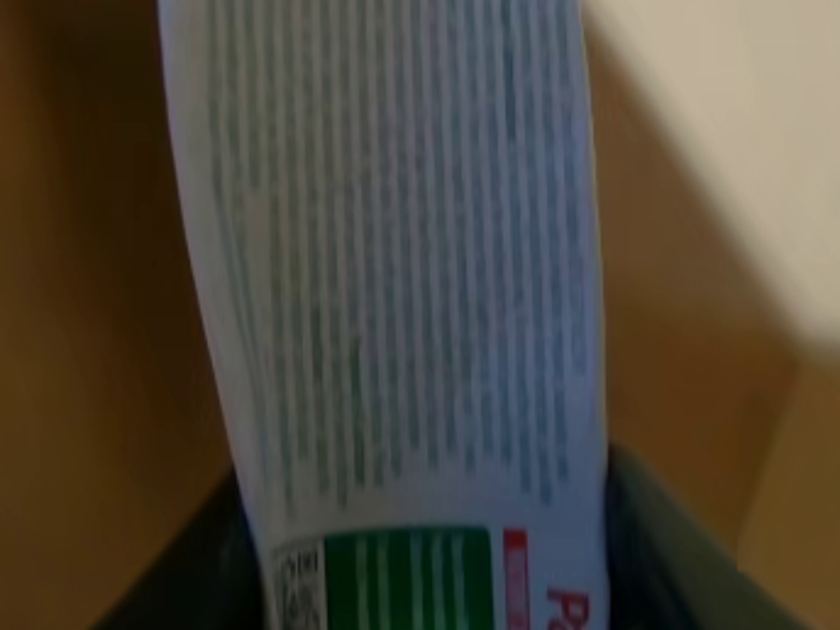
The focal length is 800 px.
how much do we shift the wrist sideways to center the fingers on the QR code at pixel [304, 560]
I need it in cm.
left by 1.1 centimetres
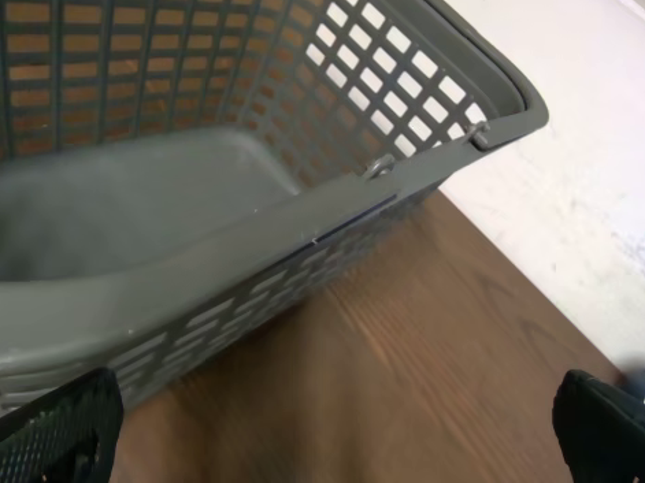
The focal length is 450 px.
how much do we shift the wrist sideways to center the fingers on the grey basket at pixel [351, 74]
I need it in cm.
right by 1.1 centimetres
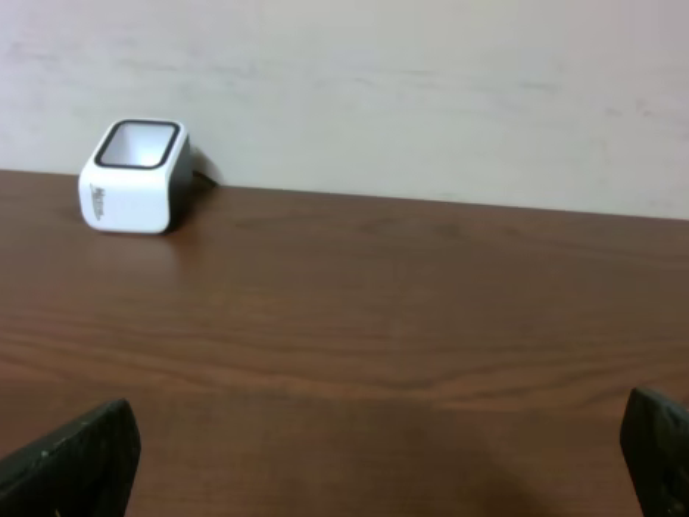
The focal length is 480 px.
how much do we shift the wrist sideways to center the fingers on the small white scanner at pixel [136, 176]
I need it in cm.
left by 22.8 centimetres
